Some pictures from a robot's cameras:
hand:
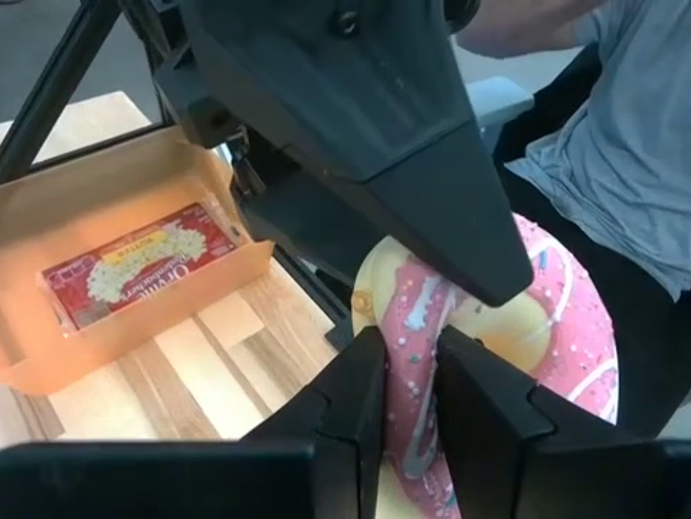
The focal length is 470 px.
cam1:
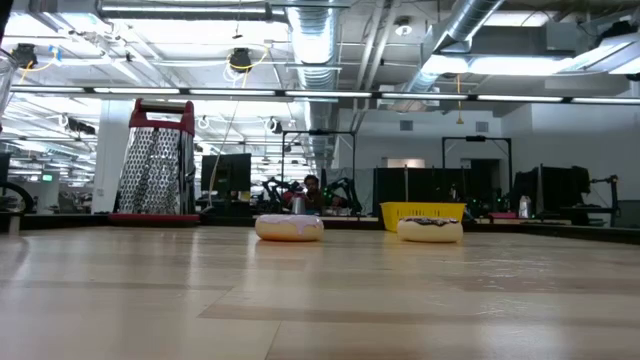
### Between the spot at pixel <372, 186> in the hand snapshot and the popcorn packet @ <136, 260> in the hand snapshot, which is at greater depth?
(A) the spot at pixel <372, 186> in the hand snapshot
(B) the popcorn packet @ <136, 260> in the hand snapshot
(B)

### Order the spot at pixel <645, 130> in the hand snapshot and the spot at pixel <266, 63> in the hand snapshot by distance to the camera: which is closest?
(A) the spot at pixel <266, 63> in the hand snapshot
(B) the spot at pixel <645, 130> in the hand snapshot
(A)

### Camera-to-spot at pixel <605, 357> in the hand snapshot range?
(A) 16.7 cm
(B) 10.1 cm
(B)

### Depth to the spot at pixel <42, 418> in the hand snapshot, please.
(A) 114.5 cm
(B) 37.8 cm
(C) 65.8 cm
(B)

